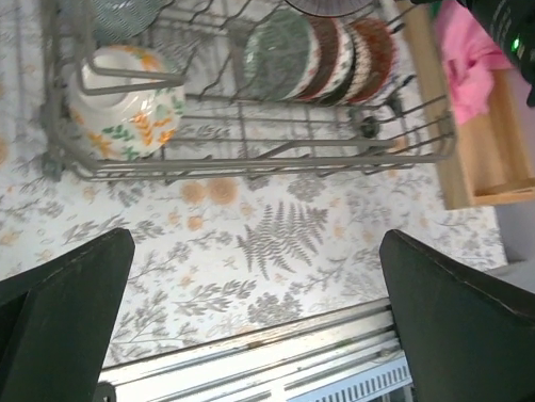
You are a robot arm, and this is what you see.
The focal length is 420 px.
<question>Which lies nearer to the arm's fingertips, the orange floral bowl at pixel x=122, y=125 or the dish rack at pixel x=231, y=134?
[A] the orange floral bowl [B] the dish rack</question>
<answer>[A]</answer>
